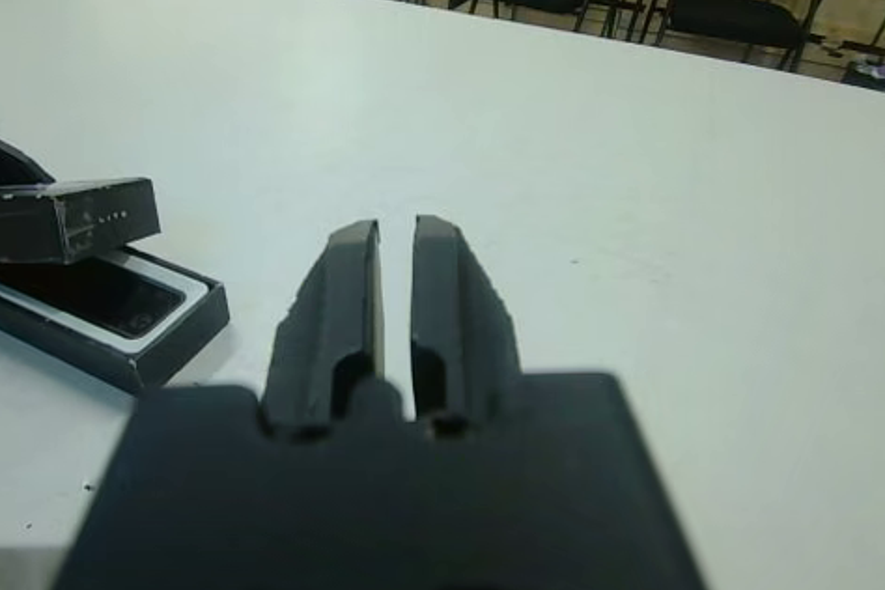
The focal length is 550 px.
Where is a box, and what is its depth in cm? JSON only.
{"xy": [154, 344], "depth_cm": 19.9}
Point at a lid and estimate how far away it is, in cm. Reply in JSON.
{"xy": [42, 221], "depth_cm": 20.6}
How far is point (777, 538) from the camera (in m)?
0.18
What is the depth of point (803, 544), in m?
0.17
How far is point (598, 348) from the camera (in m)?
0.24
